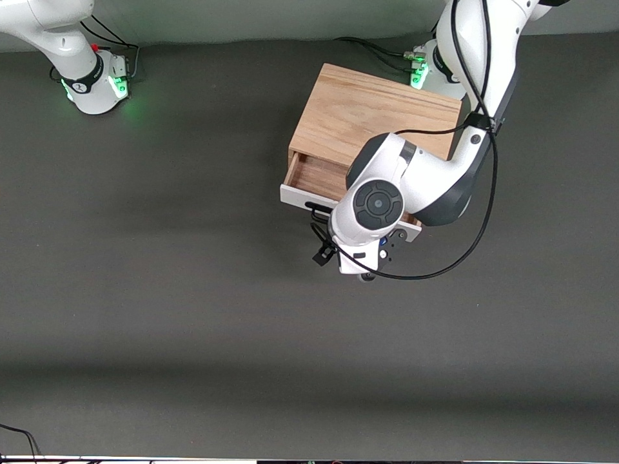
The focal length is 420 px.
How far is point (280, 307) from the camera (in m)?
1.04
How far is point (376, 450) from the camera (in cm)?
92.4
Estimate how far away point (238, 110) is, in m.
1.24
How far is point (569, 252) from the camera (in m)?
1.06
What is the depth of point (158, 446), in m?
0.95
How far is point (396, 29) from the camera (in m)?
1.32
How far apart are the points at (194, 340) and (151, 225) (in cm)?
32.9
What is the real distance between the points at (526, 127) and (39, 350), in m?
1.43
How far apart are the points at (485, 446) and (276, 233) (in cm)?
67.3
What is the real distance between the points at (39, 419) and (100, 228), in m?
0.48
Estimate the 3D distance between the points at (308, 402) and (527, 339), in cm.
53.6
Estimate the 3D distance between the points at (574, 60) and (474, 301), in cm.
83.8
